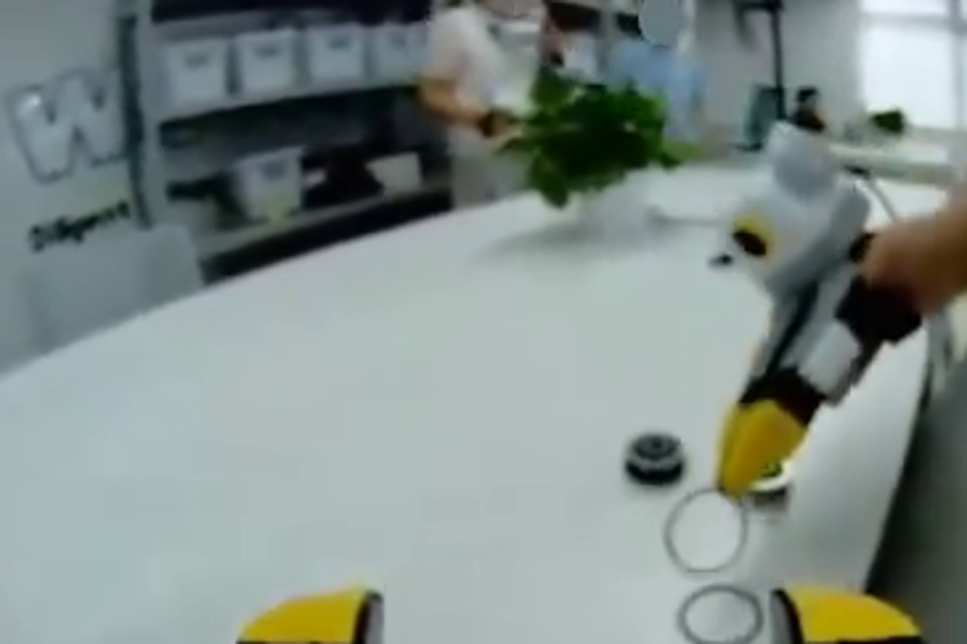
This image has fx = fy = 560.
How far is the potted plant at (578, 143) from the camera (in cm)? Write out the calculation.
Real size ≈ 29.1 cm
Opposite edges: (519, 130), (674, 166)
Size in the image = √((674 - 519)² + (166 - 130)²) = 159 px
Depth = focal length × real size / size in the image = 560 × 29.1 / 159 = 102.5 cm
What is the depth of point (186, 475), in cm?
39.4
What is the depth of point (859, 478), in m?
0.35
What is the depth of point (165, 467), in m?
0.41
